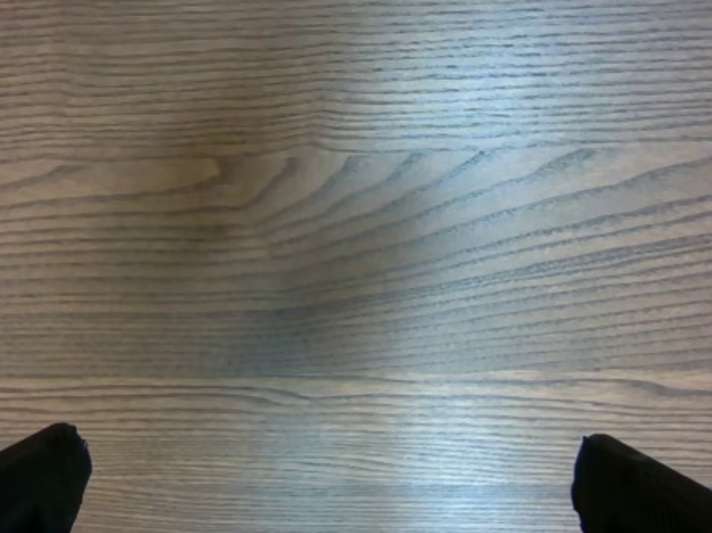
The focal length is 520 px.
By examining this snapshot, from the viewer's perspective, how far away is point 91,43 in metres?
0.248

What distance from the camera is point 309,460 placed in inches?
11.96

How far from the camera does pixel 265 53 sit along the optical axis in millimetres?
249

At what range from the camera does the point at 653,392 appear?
0.954ft

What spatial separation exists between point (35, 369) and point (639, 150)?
13.68 inches

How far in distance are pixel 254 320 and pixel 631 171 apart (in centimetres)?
20.8

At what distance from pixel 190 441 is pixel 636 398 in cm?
25.6

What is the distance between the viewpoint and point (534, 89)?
25.2 centimetres

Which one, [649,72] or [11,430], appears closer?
[649,72]

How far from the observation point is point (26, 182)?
26.5 centimetres

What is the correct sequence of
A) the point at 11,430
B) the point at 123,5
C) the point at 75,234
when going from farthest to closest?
1. the point at 11,430
2. the point at 75,234
3. the point at 123,5

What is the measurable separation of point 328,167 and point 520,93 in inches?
3.89

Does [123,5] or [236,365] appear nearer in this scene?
[123,5]

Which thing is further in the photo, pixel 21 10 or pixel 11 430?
pixel 11 430

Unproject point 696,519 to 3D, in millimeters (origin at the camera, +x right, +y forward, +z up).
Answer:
(43, 67, -32)

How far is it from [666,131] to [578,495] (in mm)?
222

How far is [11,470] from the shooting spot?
7.2cm

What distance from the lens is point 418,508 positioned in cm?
31.1

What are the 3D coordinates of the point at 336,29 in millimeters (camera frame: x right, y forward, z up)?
(-9, 246, 113)

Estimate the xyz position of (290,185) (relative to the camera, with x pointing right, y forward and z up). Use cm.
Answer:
(-3.4, 26.4, 4.1)

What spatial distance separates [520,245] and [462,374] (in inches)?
3.04

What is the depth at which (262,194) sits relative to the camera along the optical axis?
0.871 ft

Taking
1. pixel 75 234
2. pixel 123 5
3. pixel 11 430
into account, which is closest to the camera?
pixel 123 5
